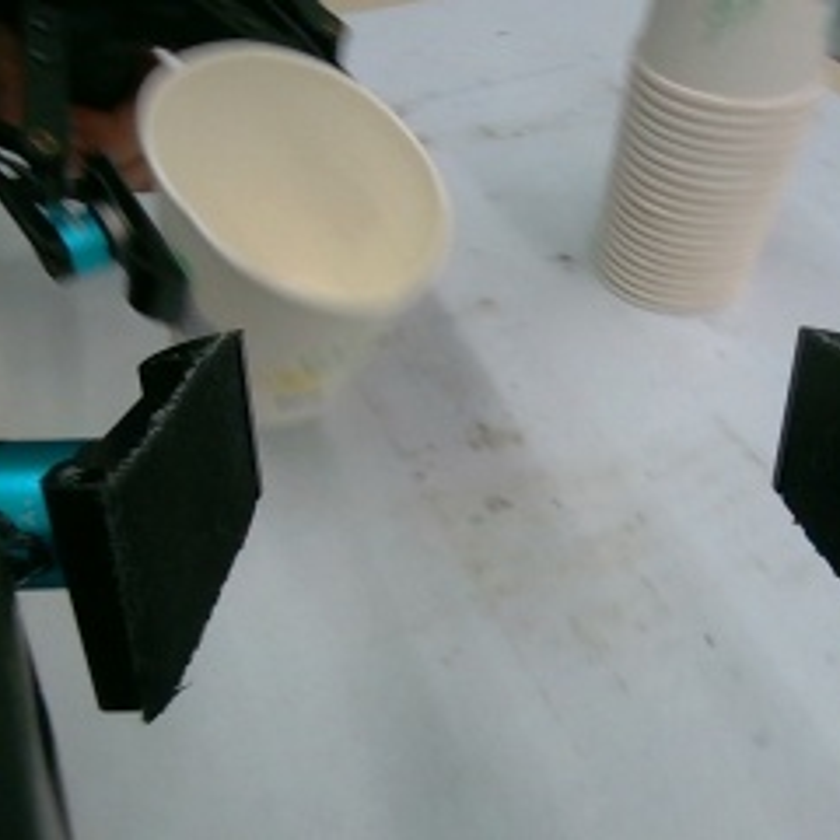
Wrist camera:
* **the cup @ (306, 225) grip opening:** 8.1 cm
